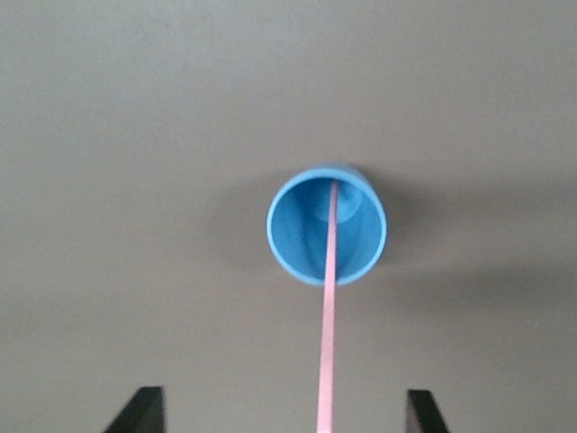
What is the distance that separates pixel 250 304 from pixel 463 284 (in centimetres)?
19.5

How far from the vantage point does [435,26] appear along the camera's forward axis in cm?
39.0

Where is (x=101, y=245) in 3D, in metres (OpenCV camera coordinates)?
(-0.172, 0.027, 0.479)

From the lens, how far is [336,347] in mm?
474

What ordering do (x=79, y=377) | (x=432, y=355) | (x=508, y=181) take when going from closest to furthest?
(x=508, y=181) < (x=432, y=355) < (x=79, y=377)

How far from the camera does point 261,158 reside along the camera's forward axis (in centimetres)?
43.7

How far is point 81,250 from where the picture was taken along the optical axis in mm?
483

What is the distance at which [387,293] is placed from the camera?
17.83 inches

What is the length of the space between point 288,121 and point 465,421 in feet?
1.089

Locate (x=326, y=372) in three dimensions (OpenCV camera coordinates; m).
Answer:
(0.018, 0.074, 0.237)

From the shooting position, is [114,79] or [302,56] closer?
[302,56]

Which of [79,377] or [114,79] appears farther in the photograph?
[79,377]

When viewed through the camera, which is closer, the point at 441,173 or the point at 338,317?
the point at 441,173

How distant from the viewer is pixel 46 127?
0.456 metres

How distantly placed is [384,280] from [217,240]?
154 mm

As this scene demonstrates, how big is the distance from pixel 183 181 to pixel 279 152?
0.089 m

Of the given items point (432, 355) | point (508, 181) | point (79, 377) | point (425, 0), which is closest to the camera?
point (425, 0)

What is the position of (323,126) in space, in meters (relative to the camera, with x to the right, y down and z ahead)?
(0.030, -0.075, 0.422)

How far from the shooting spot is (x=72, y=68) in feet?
1.442

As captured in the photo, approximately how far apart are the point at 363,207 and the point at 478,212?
0.328ft

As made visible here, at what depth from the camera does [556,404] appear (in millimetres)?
459

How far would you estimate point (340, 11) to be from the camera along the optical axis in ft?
1.303

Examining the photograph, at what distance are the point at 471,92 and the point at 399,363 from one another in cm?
25.2
